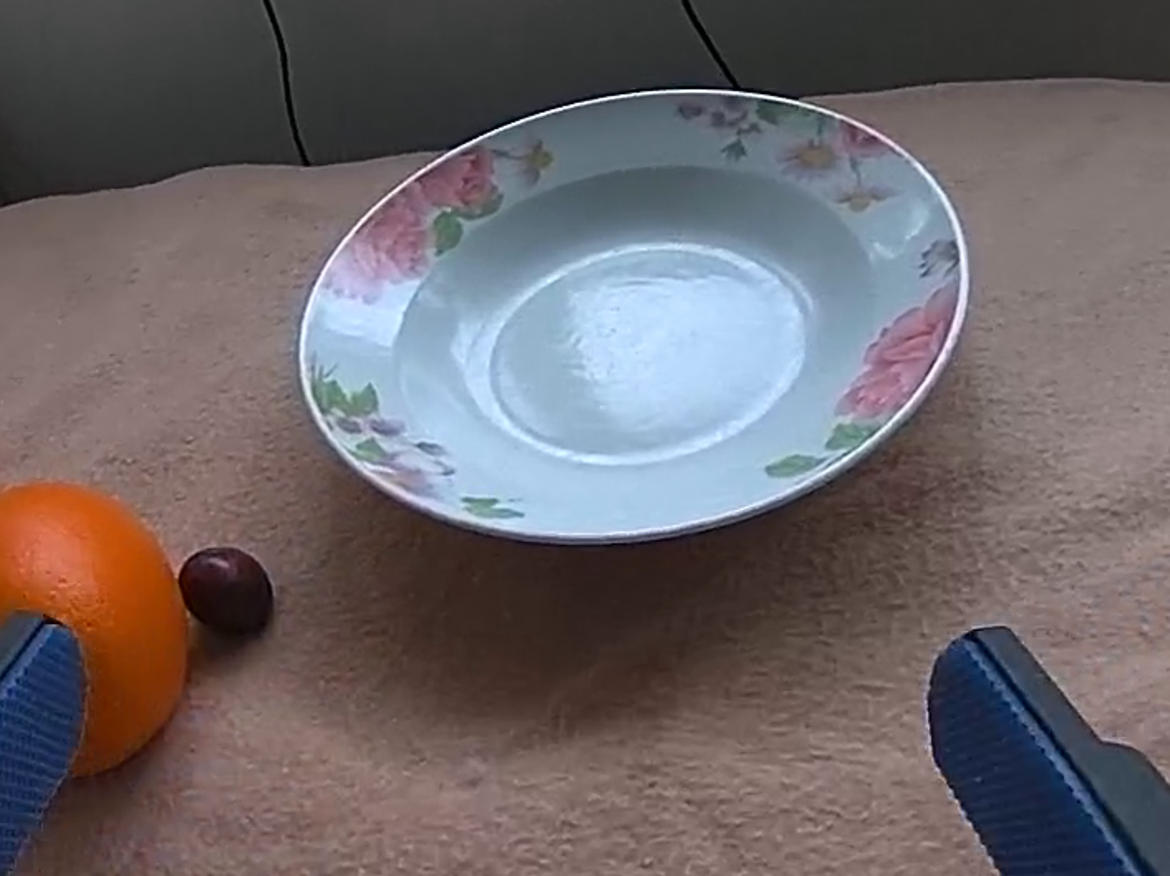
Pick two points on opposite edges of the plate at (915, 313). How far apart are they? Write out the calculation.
Actual size ~ 17.6 cm
Edges: (297, 350), (970, 286)
Apparent size = sqrt((970 - 297)**2 + (350 - 286)**2) = 676 px
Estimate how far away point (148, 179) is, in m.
0.629
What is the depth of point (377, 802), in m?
0.199
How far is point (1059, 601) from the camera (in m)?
0.193
